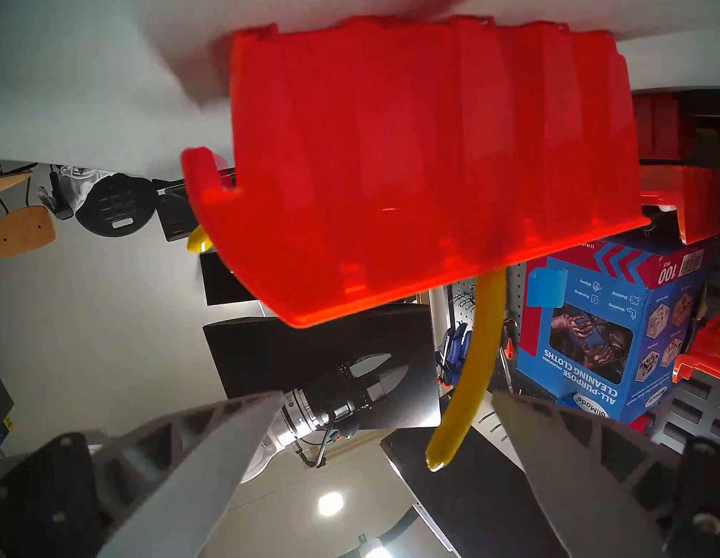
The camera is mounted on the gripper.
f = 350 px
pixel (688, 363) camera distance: 0.300 m
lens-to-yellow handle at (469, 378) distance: 0.107 m
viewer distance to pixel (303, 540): 2.060 m
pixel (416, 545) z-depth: 1.884 m
